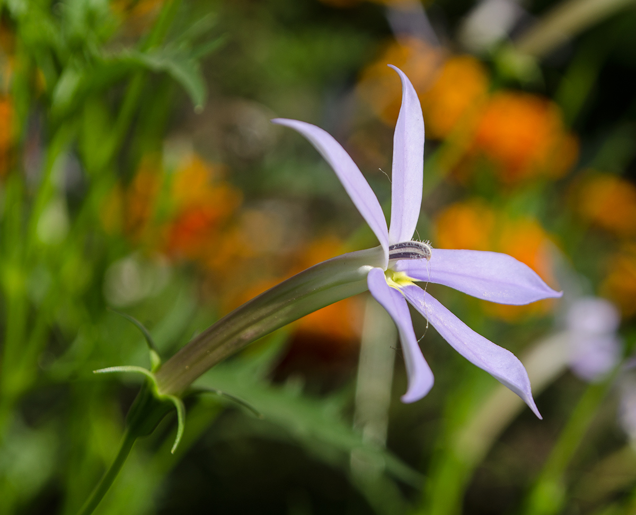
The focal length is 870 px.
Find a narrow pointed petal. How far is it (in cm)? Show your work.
Location: (406, 165)
Edges: (401, 70), (401, 241)
Apparent size = 241 - 70 = 171 px
True size ~ 1.6 cm
Distance from the camera = focal length * true size / apparent size = 870 * 1.6 / 171 = 8.1 cm
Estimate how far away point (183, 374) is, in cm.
8.6
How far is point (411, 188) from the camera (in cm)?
8.2
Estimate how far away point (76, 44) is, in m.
0.111
